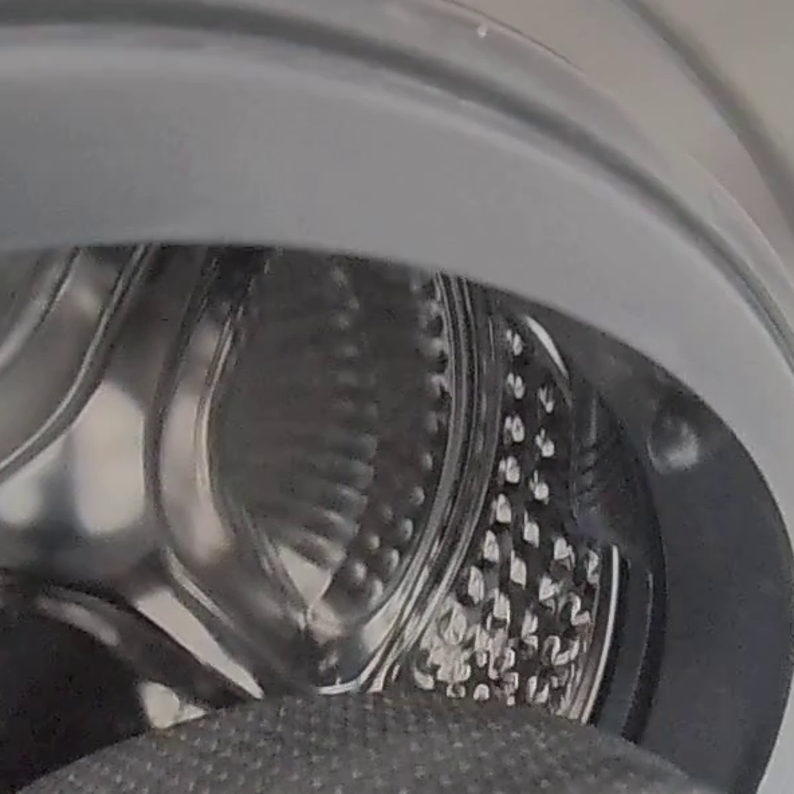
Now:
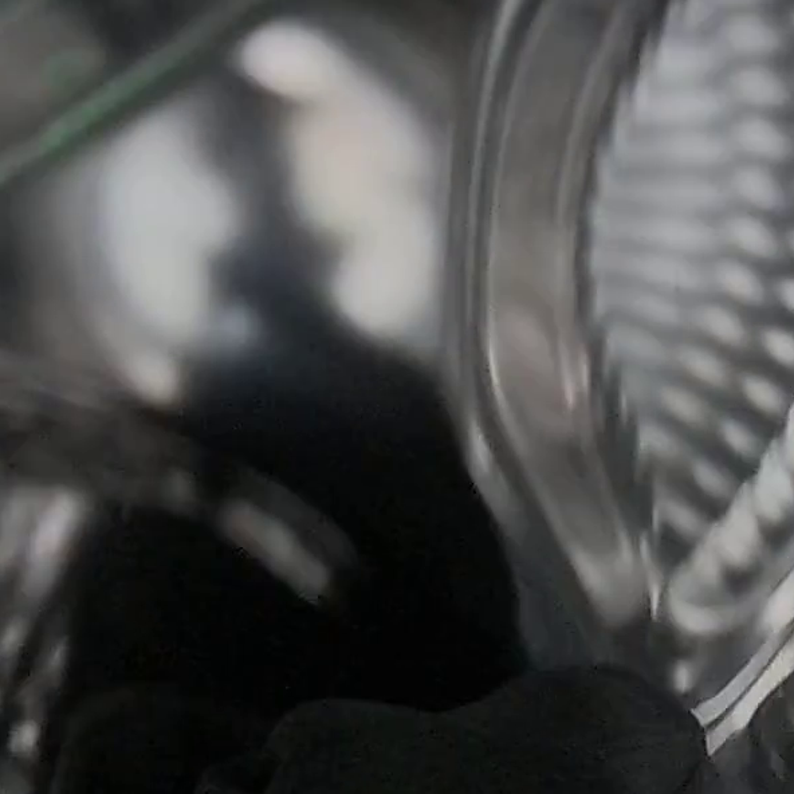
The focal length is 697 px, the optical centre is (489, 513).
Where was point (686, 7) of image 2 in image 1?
[239, 357]
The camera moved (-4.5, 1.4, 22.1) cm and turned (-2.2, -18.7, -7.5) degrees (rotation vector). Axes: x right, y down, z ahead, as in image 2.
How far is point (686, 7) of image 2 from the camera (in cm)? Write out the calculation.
Match in image 1: (239, 357)
Lens distortion: too large to triangulate
Depth by eye: about 13.3 cm
